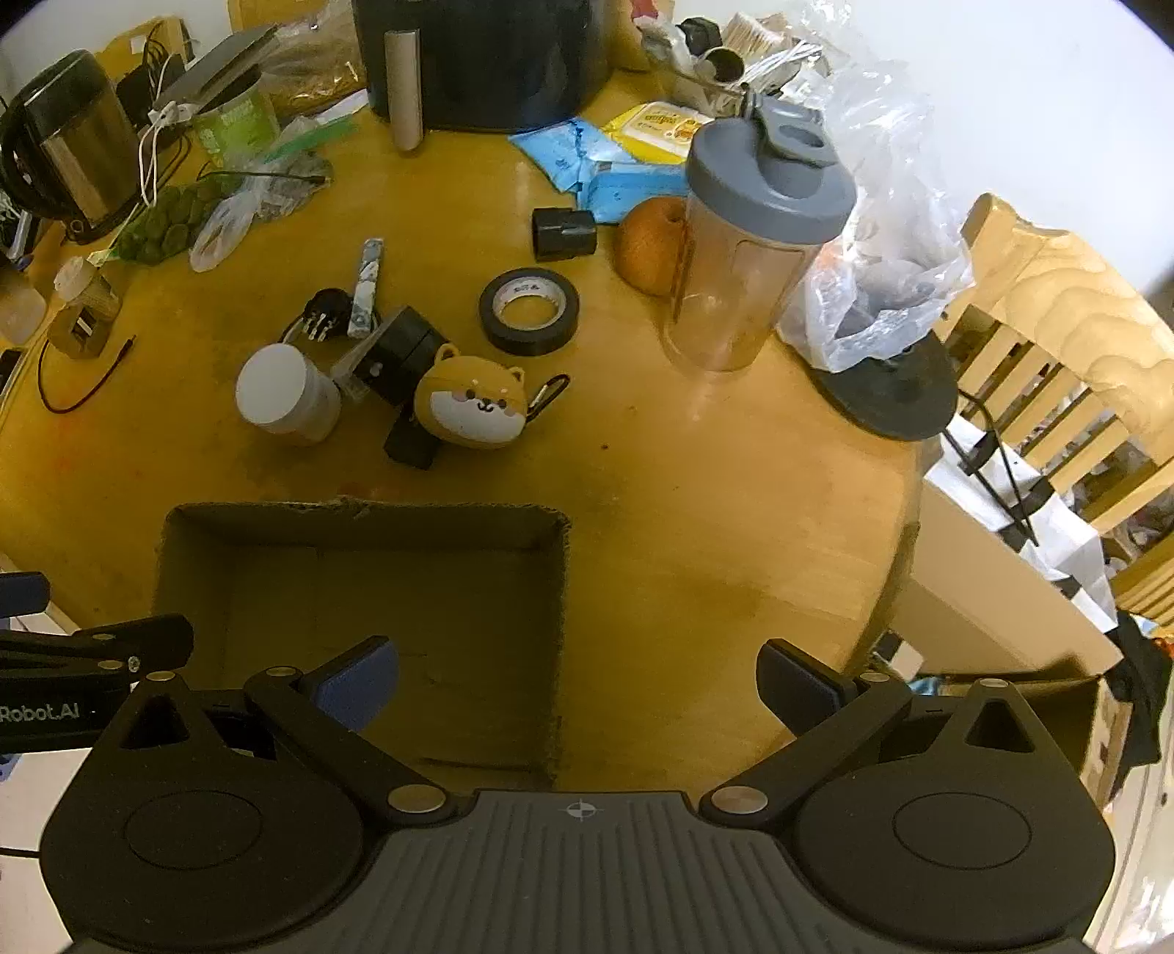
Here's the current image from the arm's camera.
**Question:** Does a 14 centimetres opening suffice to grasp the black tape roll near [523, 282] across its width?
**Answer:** yep

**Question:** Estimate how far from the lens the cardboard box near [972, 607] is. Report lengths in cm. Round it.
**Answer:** The distance from the camera to the cardboard box near [972, 607] is 44 centimetres.

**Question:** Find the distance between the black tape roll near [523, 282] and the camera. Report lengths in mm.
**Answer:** The range from the camera to the black tape roll near [523, 282] is 387 millimetres.

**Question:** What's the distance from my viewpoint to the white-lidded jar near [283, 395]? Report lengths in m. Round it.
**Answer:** The z-distance from the camera to the white-lidded jar near [283, 395] is 0.29 metres.

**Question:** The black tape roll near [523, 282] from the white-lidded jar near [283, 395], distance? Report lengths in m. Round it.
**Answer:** From the black tape roll near [523, 282] to the white-lidded jar near [283, 395] it is 0.19 metres.

